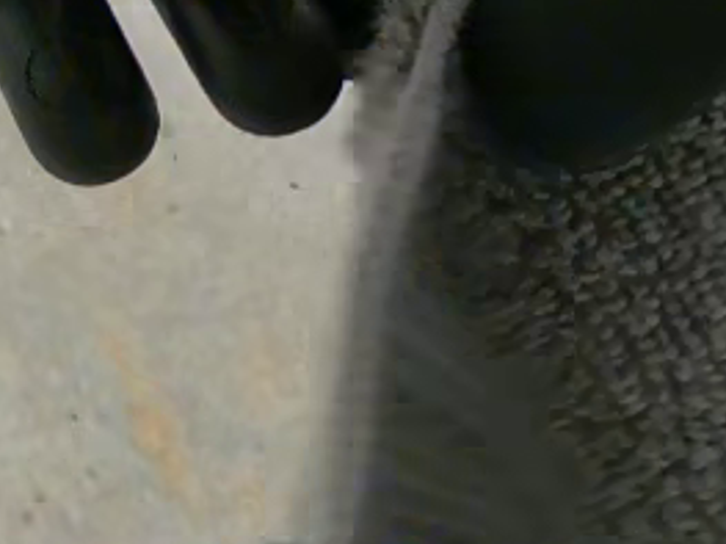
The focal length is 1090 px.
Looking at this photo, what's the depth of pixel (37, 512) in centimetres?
56.8 cm

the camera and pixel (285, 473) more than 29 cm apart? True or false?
true

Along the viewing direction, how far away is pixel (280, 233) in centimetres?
59.4 cm

